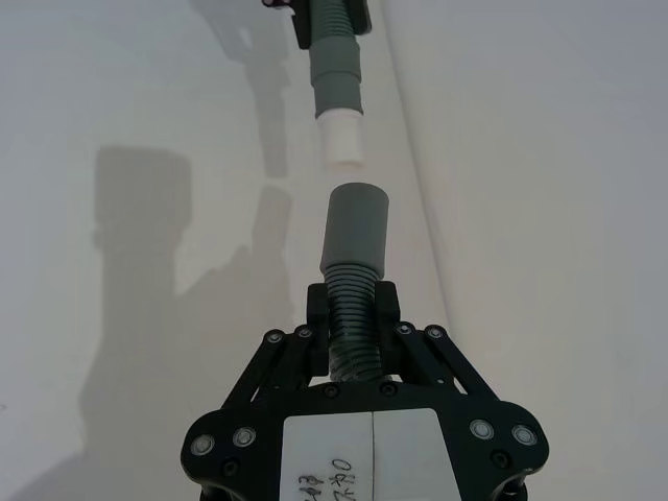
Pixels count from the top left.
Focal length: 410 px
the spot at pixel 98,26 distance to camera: 241 mm
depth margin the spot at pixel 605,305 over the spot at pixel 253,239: 98 mm
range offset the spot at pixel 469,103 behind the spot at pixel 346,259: 320 mm
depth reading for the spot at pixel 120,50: 244 mm
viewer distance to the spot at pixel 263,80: 303 mm
